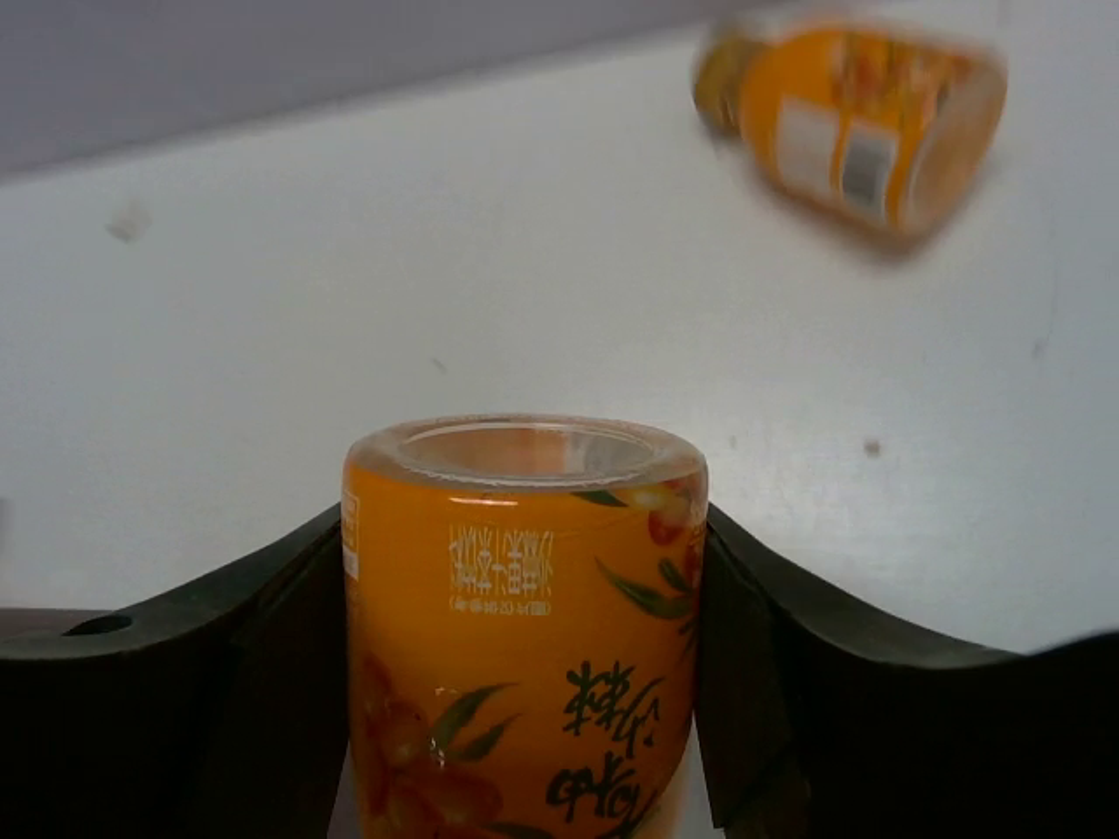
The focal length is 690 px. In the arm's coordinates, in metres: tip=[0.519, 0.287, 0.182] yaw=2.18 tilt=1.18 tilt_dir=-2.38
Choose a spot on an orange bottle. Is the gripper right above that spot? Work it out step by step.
Orange bottle: at (527, 665)
Spot straight below the gripper: (531, 506)
Gap right in the picture ~ 0.018 m
Gap up in the picture ~ -0.030 m
Picture right, in the arm's axes = (cos(yaw), sin(yaw)) = (cos(2.18), sin(2.18)) = (-0.572, 0.820)
Picture up, in the arm's axes = (-sin(yaw), cos(yaw)) = (-0.820, -0.572)
Move = gap right * picture right + gap up * picture up = 0.018 * (-0.572, 0.820) + (-0.030) * (-0.820, -0.572) = (0.014, 0.032) m
Goal = tip + move = (0.519, 0.287) + (0.014, 0.032) = (0.533, 0.319) m
Distance to move = sqrt(0.014**2 + 0.032**2) = 0.035 m
Lined up (within 0.02 m)? 0.035 >= 0.02, so no
